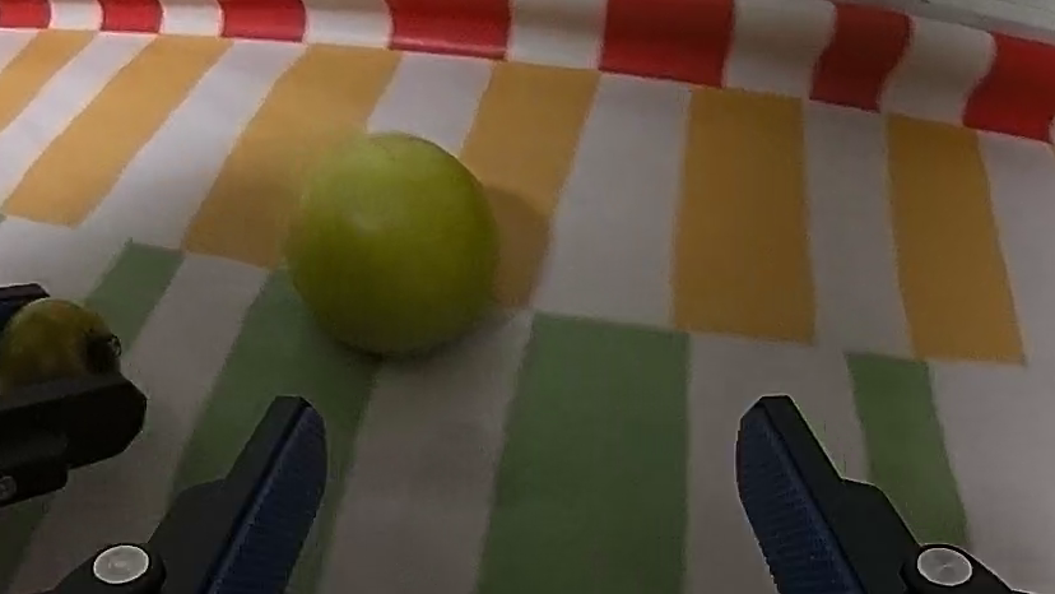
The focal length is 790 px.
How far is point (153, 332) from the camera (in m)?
0.181
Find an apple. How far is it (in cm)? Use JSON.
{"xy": [390, 261], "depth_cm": 16.1}
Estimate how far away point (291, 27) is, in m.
0.281
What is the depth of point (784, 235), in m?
0.214
